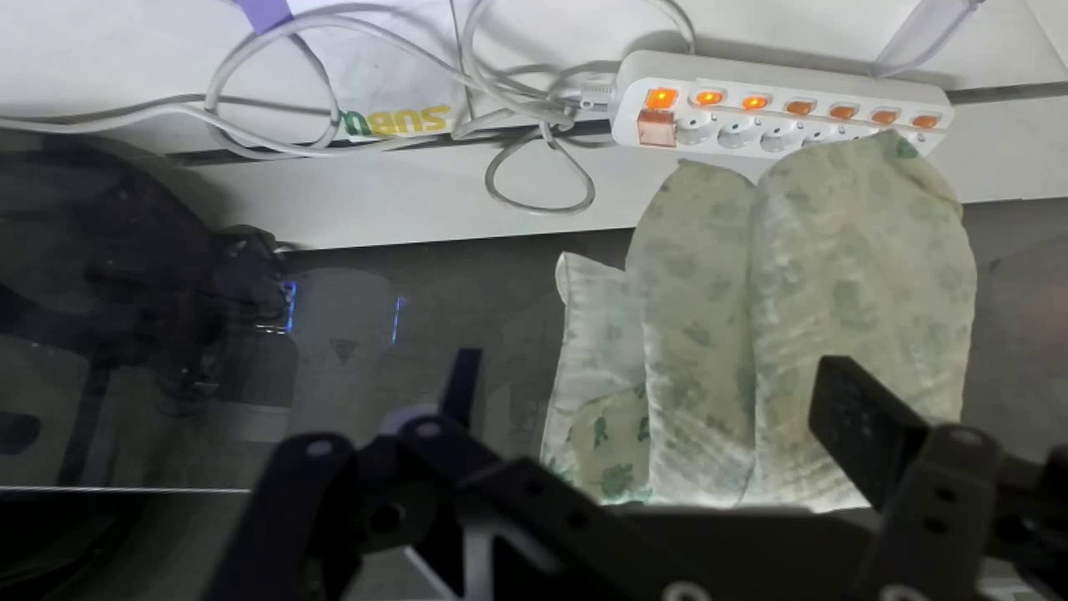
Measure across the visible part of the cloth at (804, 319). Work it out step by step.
Actual size ≈ 17.3 cm
Edges: (567, 309), (969, 326)
Size in the image = √((969 − 567)² + (326 − 309)²) = 402 px
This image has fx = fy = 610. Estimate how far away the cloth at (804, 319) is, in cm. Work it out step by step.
Distance from the camera = focal length × actual size / size in the image = 610 × 17.3 / 402 = 26.3 cm
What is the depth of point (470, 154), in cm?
63.0
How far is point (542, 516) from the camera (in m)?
0.085
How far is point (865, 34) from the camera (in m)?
0.519
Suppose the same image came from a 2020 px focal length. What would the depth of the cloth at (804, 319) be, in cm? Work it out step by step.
Distance from the camera = focal length × actual size / size in the image = 2020 × 17.3 / 402 = 86.9 cm
